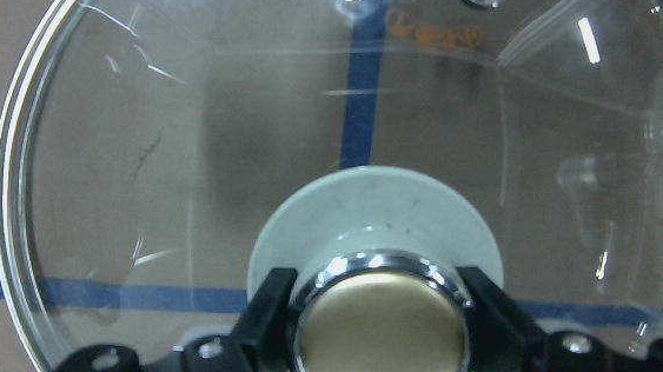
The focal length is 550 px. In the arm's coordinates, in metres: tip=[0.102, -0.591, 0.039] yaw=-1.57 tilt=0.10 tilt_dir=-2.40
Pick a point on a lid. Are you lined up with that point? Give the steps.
Lid: at (262, 40)
Where the gripper would land: (375, 296)
Error right in the image ≈ -0.032 m
Error up in the image ≈ 0.071 m
Image right, in the arm's axes = (cos(yaw), sin(yaw)) = (cos(-1.57), sin(-1.57)) = (0.001, -1.000)
Image up, in the arm's axes = (-sin(yaw), cos(yaw)) = (1.000, 0.001)
Move = error right × image right + error up × image up = -0.032 × (0.001, -1.000) + 0.071 × (1.000, 0.001) = (0.071, 0.032) m
Goal = tip + move = (0.102, -0.591) + (0.071, 0.032) = (0.173, -0.559) m
Distance to move = √(0.071² + 0.032²) = 0.078 m
Lined up (within 0.02 m)? 0.078 ≥ 0.02, so no
